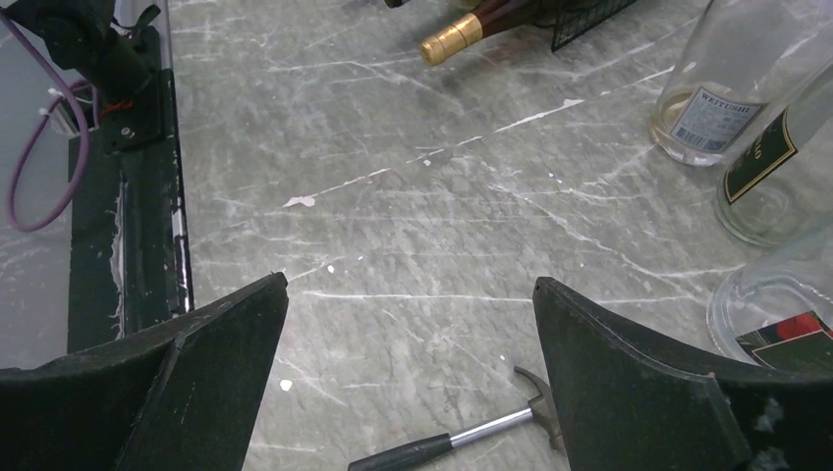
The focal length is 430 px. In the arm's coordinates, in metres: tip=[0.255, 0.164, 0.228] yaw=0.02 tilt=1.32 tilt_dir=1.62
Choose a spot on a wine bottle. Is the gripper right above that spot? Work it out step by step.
Wine bottle: pixel (475, 29)
Going straight down, the gripper lands at: (448, 372)
Gap right in the picture ≈ 0.039 m
Gap up in the picture ≈ 0.328 m
Picture right, in the arm's axes = (cos(yaw), sin(yaw)) = (cos(0.02), sin(0.02)) = (1.000, 0.020)
Picture up, in the arm's axes = (-sin(yaw), cos(yaw)) = (-0.020, 1.000)
Move = gap right × picture right + gap up × picture up = 0.039 × (1.000, 0.020) + 0.328 × (-0.020, 1.000) = (0.032, 0.329) m
Target = tip + move = (0.255, 0.164) + (0.032, 0.329) = (0.287, 0.493) m
Length of the move = √(0.032² + 0.329²) = 0.331 m
Lined up (within 0.02 m)? 0.331 ≥ 0.02, so no
